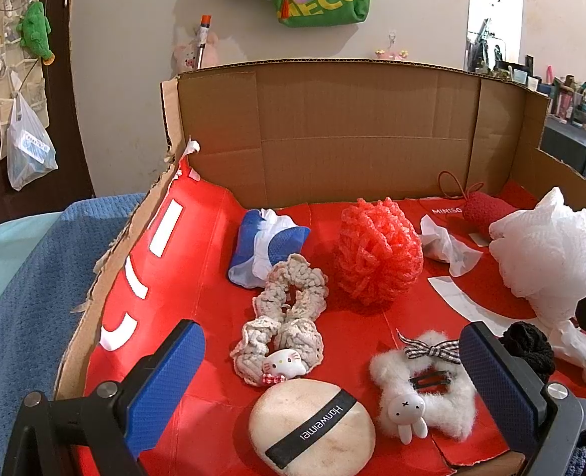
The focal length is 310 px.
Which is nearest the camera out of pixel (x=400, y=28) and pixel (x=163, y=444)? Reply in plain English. Pixel (x=163, y=444), I think.
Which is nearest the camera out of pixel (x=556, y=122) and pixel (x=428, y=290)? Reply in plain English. Pixel (x=428, y=290), I think.
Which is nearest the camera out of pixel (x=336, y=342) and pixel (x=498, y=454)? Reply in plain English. Pixel (x=498, y=454), I think.
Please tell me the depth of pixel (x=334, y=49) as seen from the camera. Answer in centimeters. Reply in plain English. Approximately 102.2 cm.
